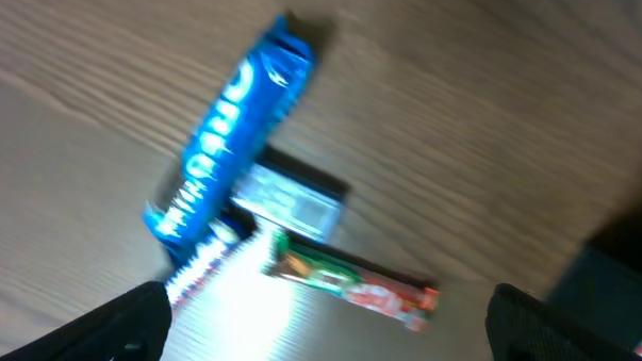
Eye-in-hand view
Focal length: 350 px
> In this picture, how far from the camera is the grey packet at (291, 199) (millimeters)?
Maybe 260 mm.
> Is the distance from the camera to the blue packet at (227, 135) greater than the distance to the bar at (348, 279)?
No
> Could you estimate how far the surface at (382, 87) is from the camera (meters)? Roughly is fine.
It's roughly 0.26 m from the lens.
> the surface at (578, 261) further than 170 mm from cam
Yes
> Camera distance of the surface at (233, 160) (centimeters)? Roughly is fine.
Maybe 24 cm.
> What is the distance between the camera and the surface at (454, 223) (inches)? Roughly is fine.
Approximately 11 in.
